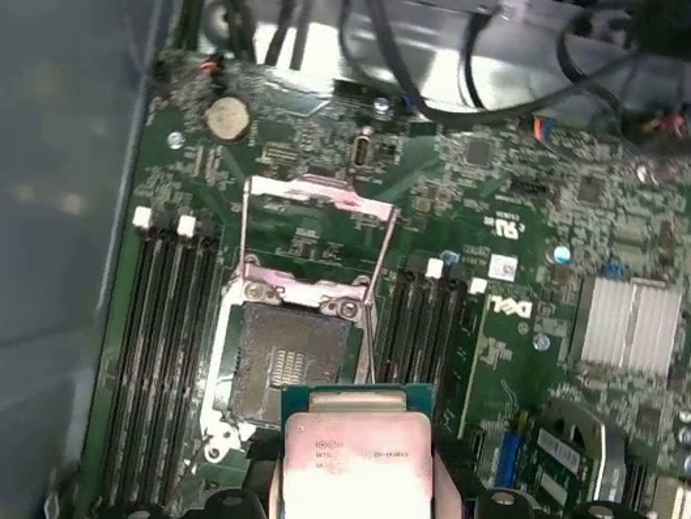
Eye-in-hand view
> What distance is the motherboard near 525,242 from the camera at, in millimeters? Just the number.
259
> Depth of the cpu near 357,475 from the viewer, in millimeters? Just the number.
146
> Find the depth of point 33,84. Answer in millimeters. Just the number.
157
